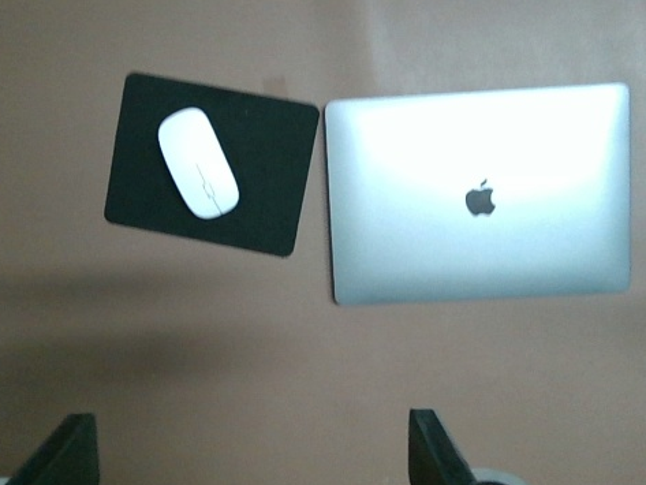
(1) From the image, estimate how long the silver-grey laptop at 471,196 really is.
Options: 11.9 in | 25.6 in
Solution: 11.9 in
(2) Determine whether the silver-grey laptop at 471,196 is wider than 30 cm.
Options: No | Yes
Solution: No
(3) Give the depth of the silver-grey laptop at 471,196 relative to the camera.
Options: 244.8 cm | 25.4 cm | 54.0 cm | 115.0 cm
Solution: 54.0 cm
